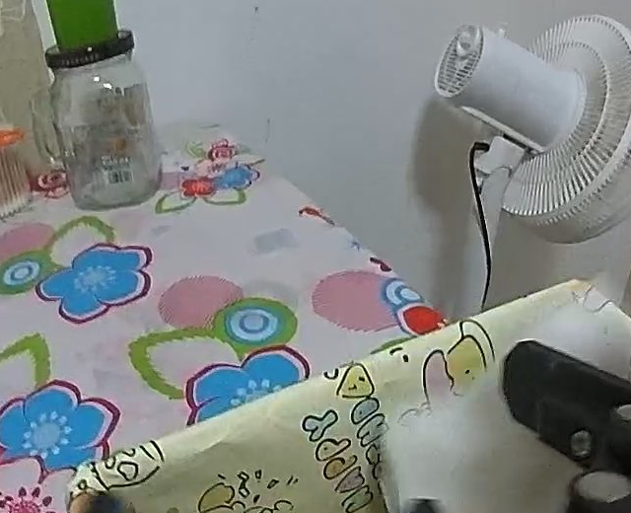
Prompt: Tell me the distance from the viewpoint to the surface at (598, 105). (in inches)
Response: approximately 24.0 in

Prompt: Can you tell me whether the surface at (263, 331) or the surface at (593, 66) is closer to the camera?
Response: the surface at (263, 331)

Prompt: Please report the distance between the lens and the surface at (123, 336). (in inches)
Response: approximately 13.8 in

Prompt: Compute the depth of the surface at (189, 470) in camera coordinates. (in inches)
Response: approximately 6.3 in

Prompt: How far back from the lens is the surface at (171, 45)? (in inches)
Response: approximately 23.4 in

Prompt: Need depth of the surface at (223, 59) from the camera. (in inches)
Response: approximately 24.8 in

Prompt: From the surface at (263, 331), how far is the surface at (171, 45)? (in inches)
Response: approximately 14.9 in

